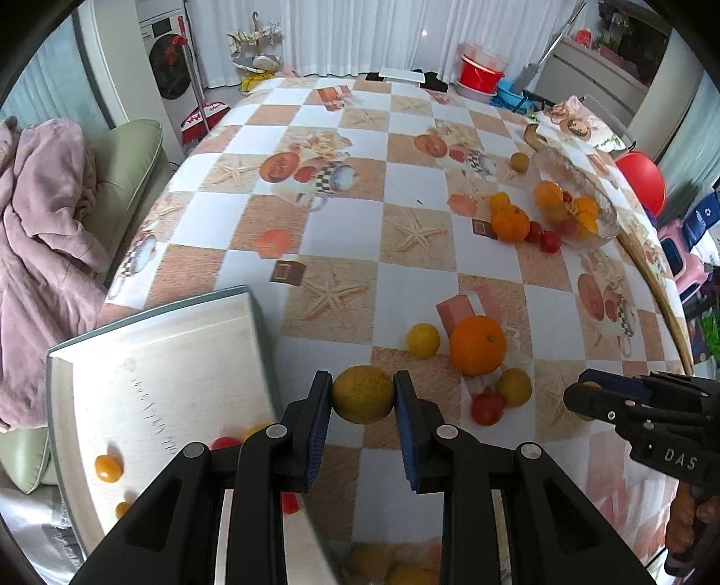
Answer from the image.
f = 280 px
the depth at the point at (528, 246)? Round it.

It's about 9 inches away.

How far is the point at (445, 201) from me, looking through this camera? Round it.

The point at (445, 201) sits about 9 inches away.

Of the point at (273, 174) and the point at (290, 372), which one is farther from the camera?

The point at (273, 174) lies farther out.

